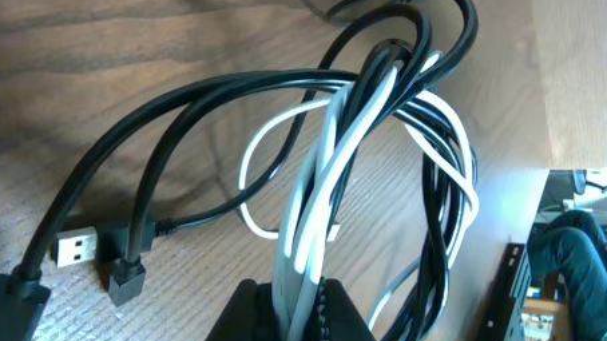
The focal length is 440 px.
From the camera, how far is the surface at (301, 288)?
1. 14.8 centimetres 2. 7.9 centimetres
2. 7.9 centimetres
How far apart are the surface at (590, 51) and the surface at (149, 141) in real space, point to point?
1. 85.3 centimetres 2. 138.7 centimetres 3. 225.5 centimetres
1. 85.3 centimetres
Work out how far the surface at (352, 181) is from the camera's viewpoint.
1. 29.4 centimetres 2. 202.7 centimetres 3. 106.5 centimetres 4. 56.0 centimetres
1. 29.4 centimetres
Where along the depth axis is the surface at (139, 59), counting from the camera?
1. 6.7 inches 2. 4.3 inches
1. 6.7 inches
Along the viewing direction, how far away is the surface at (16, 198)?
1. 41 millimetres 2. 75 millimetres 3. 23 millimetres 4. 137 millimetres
4. 137 millimetres
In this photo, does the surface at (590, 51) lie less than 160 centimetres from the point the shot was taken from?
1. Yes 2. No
1. Yes
